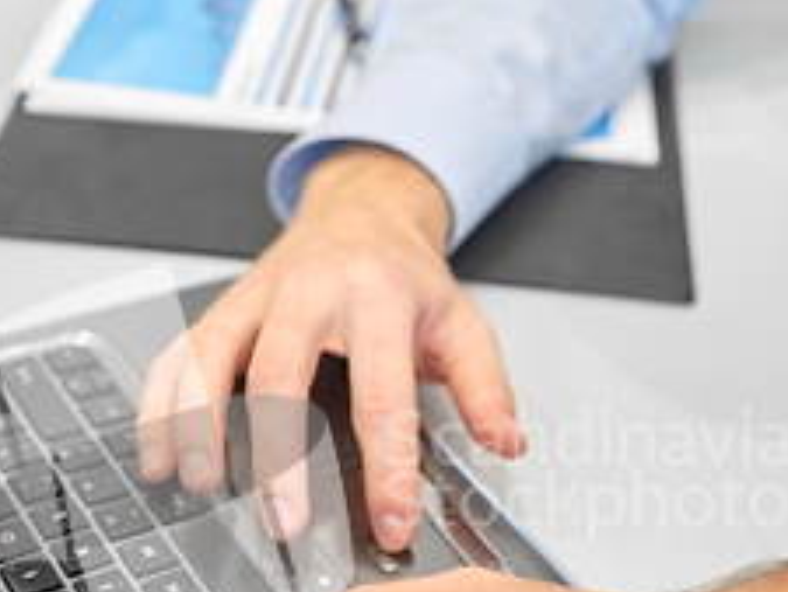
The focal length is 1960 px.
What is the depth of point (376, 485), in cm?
63.8
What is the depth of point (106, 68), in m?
0.877
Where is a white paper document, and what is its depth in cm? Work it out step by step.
Location: (236, 33)
Endpoints: (54, 12), (649, 89)
Size in the image = √((649 - 54)² + (89 - 12)²) = 600 px
True size ≈ 27.9 cm
Distance from the camera = focal length × true size / size in the image = 1960 × 27.9 / 600 = 91.1 cm
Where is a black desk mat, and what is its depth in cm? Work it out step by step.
Location: (232, 166)
Endpoints: (15, 110), (681, 201)
Size in the image = √((681 - 15)² + (201 - 110)²) = 672 px
True size ≈ 27.9 cm
Distance from the camera = focal length × true size / size in the image = 1960 × 27.9 / 672 = 81.4 cm
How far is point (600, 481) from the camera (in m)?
0.692
